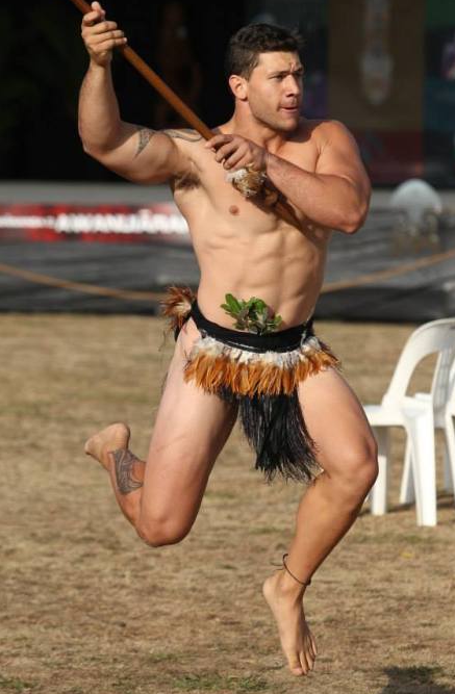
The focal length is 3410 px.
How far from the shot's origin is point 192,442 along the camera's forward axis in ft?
37.4

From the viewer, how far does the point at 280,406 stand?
37.4ft

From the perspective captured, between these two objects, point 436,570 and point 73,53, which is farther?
point 73,53

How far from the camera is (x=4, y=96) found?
54.4m

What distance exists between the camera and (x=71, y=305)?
35.6 metres

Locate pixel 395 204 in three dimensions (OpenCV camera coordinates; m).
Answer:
(1.80, -1.54, 36.75)

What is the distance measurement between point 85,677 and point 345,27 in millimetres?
40478

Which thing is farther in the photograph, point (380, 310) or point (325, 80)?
point (325, 80)

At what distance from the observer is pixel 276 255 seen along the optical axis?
11485 millimetres

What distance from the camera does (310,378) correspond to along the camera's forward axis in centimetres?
1131

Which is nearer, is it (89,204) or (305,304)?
(305,304)

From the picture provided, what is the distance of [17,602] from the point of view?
14537 mm

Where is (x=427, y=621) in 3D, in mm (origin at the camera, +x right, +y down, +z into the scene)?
(815, 1121, 13915)

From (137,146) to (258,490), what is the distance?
26.8 ft

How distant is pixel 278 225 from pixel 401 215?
21.4 meters

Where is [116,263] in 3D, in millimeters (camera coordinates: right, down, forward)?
(-1137, -850, 34851)

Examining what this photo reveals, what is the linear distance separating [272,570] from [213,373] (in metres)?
4.46

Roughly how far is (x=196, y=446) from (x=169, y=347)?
19.8 m

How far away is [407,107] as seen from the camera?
52476 mm

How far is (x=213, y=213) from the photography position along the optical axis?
11604 millimetres

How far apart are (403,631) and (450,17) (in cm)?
3825

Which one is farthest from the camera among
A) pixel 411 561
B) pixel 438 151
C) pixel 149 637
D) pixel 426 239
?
pixel 438 151

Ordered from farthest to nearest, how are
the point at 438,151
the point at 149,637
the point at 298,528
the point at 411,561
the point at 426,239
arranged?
the point at 438,151
the point at 426,239
the point at 411,561
the point at 149,637
the point at 298,528
